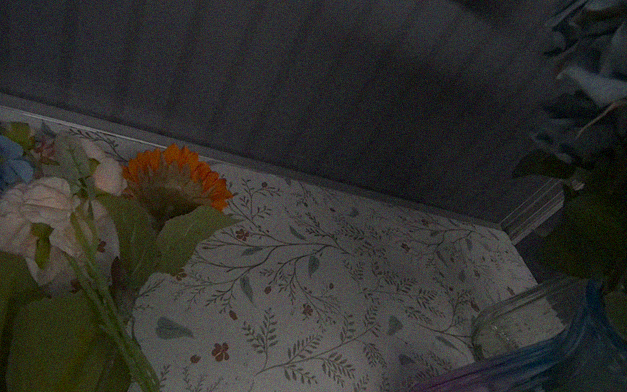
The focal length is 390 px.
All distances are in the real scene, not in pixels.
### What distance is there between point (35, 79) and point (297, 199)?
about 32.4 cm

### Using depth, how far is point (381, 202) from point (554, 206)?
about 39.7 cm

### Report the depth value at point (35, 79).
about 42.4 cm

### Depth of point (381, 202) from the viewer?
about 62.4 cm

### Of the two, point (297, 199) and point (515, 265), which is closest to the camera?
point (297, 199)

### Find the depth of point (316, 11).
about 44.1 cm

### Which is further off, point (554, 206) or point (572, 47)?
point (554, 206)

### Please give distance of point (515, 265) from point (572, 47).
about 58.3 cm

